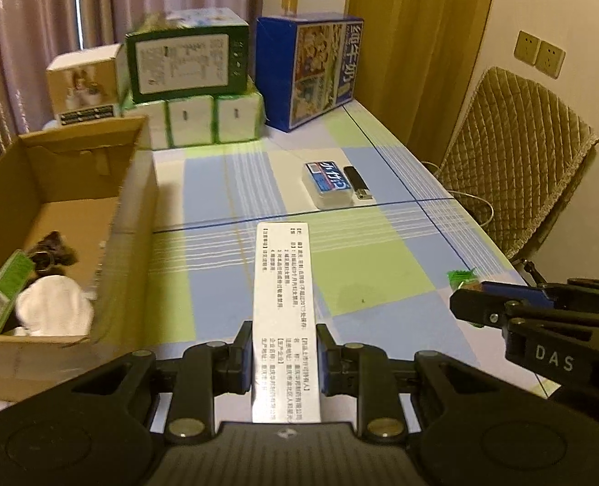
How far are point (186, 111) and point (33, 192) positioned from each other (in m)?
0.296

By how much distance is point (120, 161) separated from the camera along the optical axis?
431mm

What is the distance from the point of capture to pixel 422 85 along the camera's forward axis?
0.924 meters

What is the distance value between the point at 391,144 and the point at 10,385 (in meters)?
0.743

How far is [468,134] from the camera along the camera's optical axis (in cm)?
94.8

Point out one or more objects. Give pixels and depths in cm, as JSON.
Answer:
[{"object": "cardboard box", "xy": [67, 213], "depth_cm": 43.0}, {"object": "tabletop", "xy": [368, 272], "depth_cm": 42.5}]

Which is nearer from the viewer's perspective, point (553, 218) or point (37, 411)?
point (37, 411)

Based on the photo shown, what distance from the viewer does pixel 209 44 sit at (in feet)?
1.551

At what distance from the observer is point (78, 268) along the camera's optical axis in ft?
1.202

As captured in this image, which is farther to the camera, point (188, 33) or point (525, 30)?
point (525, 30)

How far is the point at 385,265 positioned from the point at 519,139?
2.272ft

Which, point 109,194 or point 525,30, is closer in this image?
point 109,194

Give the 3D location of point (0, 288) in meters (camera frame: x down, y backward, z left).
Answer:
(0.047, -0.252, 0.313)

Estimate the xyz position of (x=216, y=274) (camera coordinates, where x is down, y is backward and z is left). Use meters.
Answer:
(0.038, -0.396, 0.098)

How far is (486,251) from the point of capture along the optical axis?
48.0 centimetres

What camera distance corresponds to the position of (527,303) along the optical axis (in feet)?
0.474

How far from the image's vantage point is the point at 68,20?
3.197 ft

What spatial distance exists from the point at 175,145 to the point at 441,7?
0.823 meters
